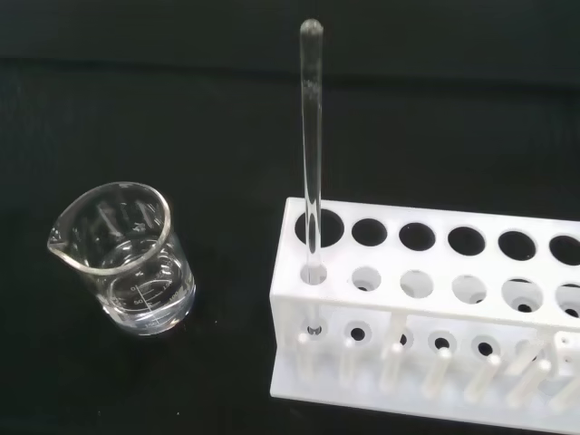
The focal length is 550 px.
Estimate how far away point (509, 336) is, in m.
0.38
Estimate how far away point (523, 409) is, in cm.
35.2
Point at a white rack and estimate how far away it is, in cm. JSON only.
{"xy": [426, 309], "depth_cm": 30.2}
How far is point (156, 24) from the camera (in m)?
0.60
